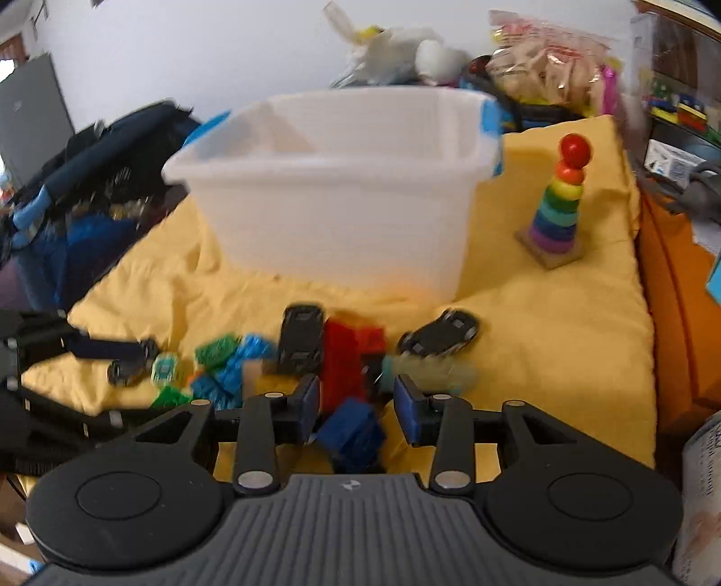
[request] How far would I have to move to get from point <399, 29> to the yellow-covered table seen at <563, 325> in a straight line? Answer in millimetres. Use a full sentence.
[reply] Point <399, 29> and the yellow-covered table seen at <563, 325> sit about 561 millimetres from each other.
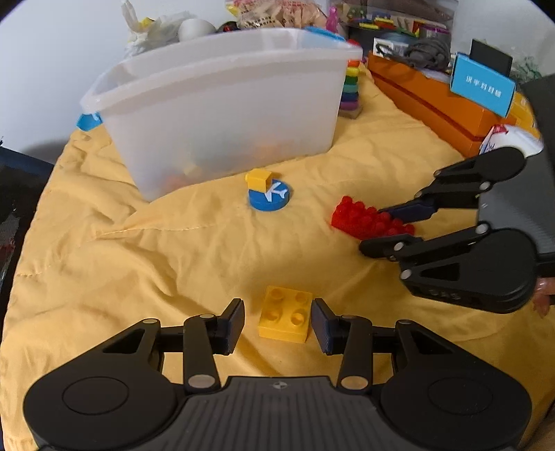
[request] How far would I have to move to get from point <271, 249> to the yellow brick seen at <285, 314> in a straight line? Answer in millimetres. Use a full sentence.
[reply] Point <271, 249> and the yellow brick seen at <285, 314> sit about 64 millimetres from each other.
